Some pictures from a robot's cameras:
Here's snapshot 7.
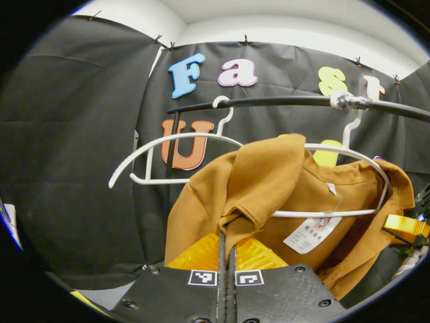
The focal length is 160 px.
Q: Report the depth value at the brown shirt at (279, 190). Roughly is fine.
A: 0.12 metres.
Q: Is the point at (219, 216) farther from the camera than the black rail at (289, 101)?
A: Nope.
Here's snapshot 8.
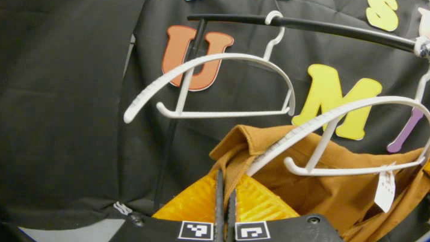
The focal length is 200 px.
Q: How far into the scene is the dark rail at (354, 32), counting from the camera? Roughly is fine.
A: 0.16 metres.
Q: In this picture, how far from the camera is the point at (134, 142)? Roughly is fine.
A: 0.88 metres.
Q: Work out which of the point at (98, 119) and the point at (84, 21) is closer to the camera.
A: The point at (84, 21).
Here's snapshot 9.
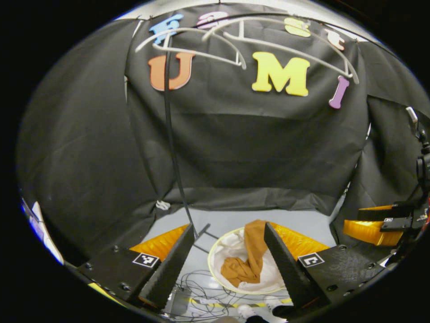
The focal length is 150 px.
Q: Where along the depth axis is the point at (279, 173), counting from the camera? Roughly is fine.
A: 0.89 metres.
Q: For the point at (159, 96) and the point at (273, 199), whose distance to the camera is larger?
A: The point at (273, 199).
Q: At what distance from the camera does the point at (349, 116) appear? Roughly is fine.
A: 0.56 metres.
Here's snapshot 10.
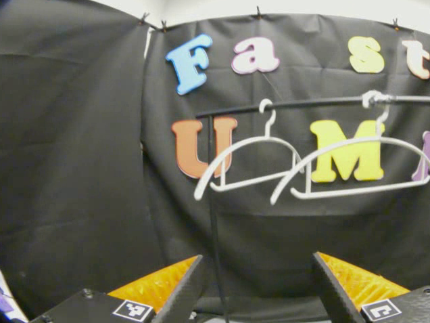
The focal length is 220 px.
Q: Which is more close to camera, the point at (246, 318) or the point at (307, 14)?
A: The point at (307, 14).
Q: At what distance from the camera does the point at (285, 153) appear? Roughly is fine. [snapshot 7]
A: 0.13 metres.
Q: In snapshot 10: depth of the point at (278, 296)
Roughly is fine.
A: 0.88 metres.
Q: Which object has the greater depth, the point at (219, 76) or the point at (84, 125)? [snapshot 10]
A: The point at (219, 76).
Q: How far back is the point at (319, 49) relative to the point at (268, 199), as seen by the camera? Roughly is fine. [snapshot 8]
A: 0.48 metres.
